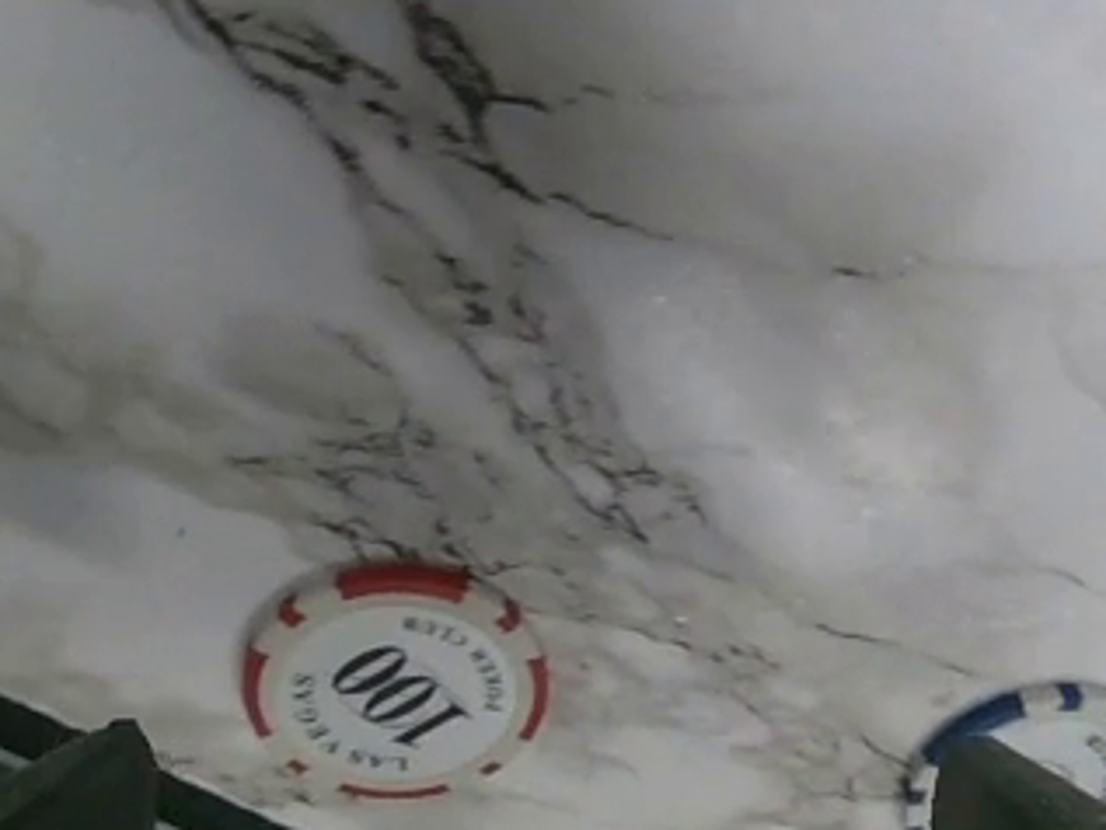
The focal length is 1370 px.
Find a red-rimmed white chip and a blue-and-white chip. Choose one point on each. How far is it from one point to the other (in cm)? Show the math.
Red-rimmed white chip: at (392, 678), depth ≈ 18.0 cm
Blue-and-white chip: at (1083, 730), depth ≈ 20.0 cm
Difference in the image plane ≈ 9.8 cm
Depth difference = 20.0 - 18.0 = 2.0 cm
Total distance = √(difference in the image plane² + depth difference²) = √(9.8² + 2.0²) = 10.0 cm
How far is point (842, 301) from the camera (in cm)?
15.3
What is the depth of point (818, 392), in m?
0.161
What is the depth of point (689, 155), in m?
0.141
